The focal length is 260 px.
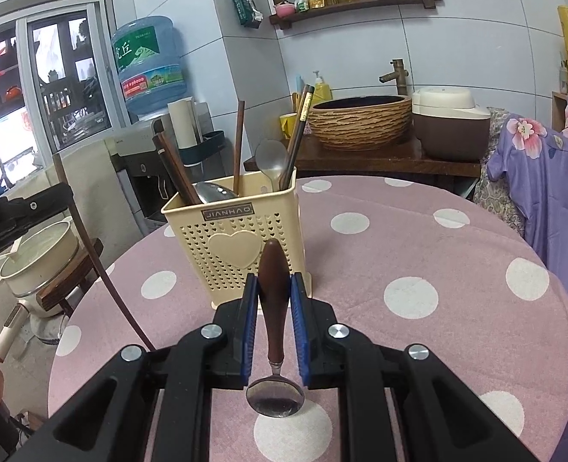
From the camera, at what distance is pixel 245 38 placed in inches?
32.89

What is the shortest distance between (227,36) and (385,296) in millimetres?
967

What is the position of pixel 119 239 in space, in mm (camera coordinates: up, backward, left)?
(-47, -1002, 725)

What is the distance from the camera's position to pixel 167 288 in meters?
0.390

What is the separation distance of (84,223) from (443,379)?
1163 millimetres

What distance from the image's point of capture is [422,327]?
0.246 meters

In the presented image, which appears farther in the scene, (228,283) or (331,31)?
(331,31)

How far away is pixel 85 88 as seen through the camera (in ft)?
2.618

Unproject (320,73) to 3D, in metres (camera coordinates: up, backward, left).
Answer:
(0.712, -1.035, -0.172)

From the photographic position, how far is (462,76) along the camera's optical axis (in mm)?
747

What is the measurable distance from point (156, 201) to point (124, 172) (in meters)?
0.200

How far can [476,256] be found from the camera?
1.000 feet

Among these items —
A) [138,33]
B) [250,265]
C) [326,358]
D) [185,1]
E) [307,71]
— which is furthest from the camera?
[307,71]

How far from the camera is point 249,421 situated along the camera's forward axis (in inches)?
7.78

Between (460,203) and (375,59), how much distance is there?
815 mm

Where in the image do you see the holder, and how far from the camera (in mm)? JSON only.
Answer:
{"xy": [231, 245], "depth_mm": 271}

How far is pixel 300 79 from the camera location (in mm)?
1064

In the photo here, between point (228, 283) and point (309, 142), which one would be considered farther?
point (309, 142)

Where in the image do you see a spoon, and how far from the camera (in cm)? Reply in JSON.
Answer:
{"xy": [274, 314], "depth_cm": 11.9}
